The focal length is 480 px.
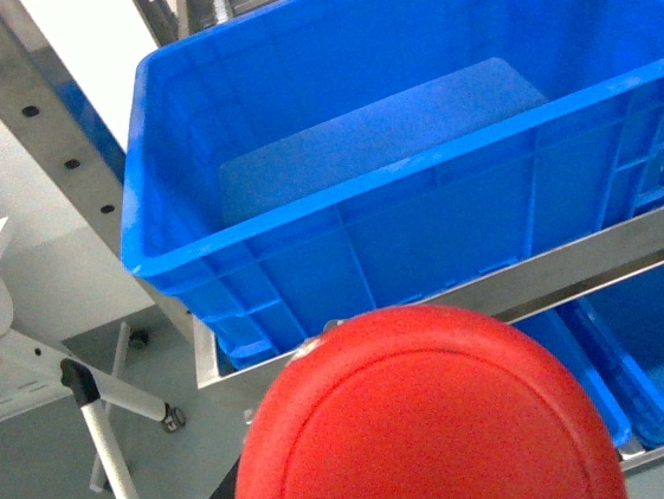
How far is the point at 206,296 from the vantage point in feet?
1.099

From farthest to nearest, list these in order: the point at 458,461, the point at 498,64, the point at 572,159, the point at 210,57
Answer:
the point at 498,64 > the point at 210,57 > the point at 572,159 > the point at 458,461

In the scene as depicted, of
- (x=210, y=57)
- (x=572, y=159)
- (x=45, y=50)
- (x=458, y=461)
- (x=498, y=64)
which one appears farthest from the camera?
(x=498, y=64)

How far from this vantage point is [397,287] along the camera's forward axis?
38.0cm

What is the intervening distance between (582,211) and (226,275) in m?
0.279

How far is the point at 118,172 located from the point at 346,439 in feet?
1.349

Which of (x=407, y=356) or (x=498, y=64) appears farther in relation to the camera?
(x=498, y=64)

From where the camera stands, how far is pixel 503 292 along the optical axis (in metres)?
0.412

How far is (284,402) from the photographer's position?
0.076 meters

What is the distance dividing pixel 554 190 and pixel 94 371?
100.8 cm

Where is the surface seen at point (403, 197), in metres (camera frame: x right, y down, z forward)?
(0.046, -0.033, 0.310)

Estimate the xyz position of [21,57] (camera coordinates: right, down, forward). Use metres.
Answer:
(-0.221, -0.137, 0.348)

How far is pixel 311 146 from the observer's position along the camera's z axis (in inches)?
23.26

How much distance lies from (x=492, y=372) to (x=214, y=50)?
52.6 cm

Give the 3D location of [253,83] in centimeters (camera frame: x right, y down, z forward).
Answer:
(-9.0, -19.0, 55.4)

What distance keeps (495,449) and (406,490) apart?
1.4 cm

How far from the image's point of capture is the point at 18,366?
0.960 metres

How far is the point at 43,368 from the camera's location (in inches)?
35.68

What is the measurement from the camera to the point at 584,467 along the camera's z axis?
0.068 m

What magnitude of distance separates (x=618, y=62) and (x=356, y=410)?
1.448 ft

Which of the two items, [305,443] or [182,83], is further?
[182,83]

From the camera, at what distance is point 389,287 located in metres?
0.377

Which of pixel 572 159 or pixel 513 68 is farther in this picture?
pixel 513 68
